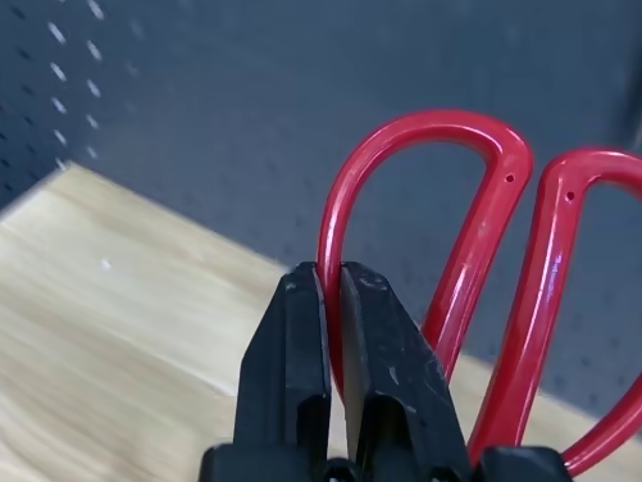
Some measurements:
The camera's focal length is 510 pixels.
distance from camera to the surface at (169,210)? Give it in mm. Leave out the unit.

331

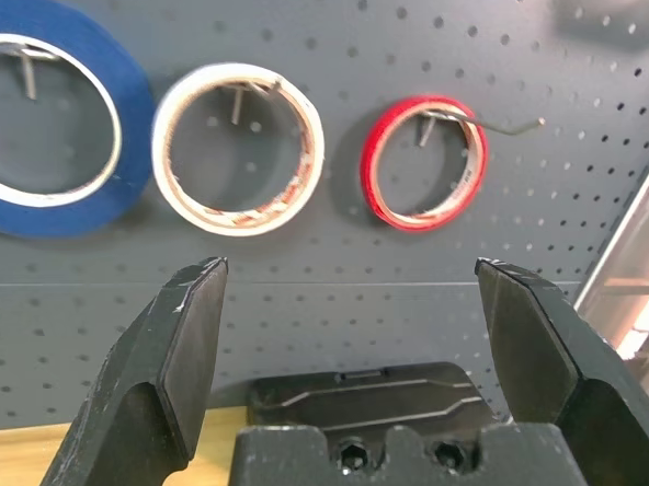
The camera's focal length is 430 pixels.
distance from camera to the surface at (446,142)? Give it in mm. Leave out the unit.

300

